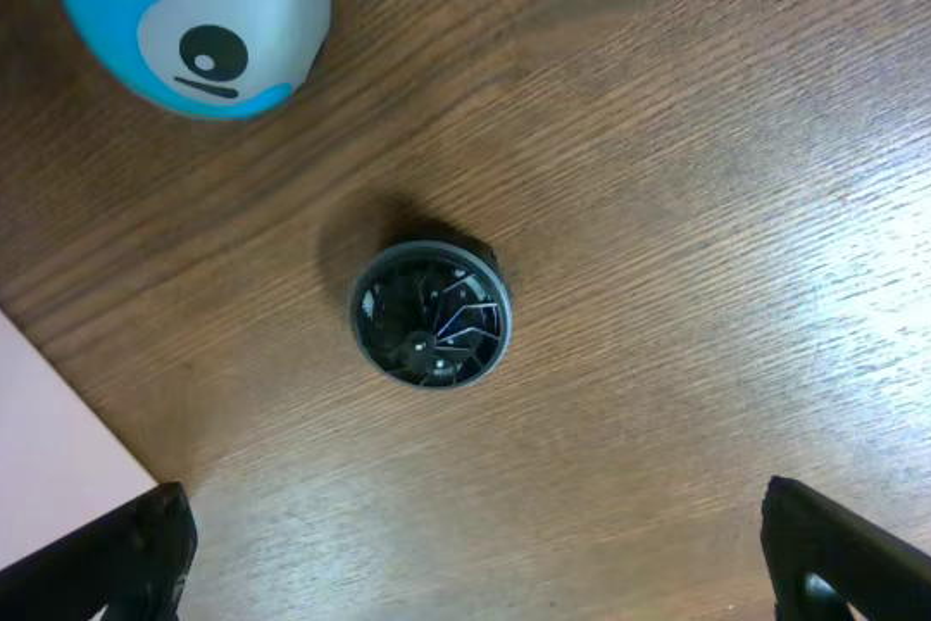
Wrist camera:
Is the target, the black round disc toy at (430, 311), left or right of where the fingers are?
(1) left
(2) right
1
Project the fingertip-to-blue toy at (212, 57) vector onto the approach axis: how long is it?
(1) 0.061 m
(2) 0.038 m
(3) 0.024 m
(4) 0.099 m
1
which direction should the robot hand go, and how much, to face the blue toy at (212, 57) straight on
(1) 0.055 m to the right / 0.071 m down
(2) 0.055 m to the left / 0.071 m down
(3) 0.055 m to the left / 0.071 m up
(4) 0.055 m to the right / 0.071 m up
3
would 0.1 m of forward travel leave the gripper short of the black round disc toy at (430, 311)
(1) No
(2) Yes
1
